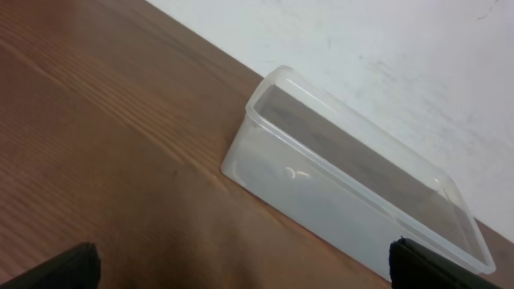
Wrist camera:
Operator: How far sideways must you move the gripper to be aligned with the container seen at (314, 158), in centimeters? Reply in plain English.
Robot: The lateral offset of the container seen at (314, 158) from the gripper fingertips is 5.8 centimeters to the right.
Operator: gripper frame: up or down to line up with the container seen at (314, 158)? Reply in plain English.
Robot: To aim directly at the container seen at (314, 158), the end effector must shift, in its own frame, down.
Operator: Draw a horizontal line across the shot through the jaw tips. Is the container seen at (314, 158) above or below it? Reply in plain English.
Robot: The container seen at (314, 158) appears above the jaw tips in the shot.
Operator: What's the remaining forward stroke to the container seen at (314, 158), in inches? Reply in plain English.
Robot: The fingertips would come level with the container seen at (314, 158) after a forward move of 7.0 inches.
